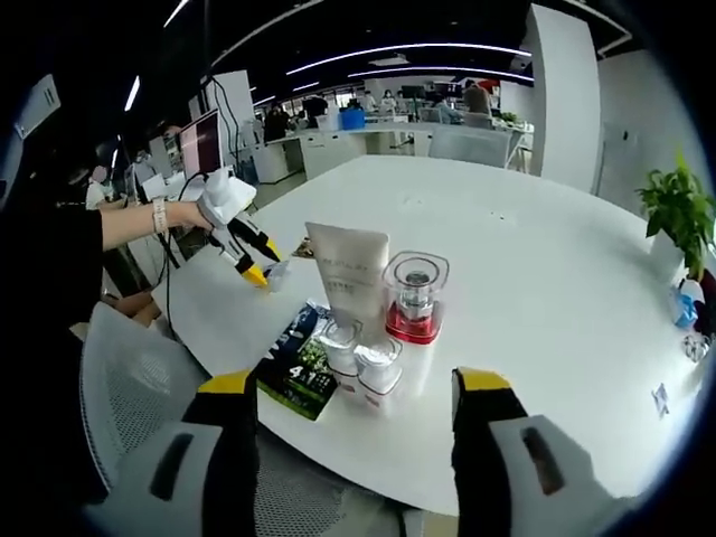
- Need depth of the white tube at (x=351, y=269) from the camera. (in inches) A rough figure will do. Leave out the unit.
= 6
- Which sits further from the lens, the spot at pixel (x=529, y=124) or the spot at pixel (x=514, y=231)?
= spot at pixel (x=529, y=124)
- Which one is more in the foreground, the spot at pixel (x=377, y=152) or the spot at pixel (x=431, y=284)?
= spot at pixel (x=431, y=284)
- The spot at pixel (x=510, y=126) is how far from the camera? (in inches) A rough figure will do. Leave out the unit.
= 125
